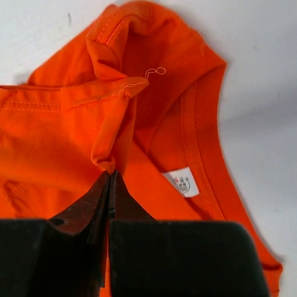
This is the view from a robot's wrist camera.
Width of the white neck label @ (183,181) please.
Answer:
1.8 centimetres
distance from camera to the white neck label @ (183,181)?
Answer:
20.6 centimetres
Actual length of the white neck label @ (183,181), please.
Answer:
2.5 centimetres
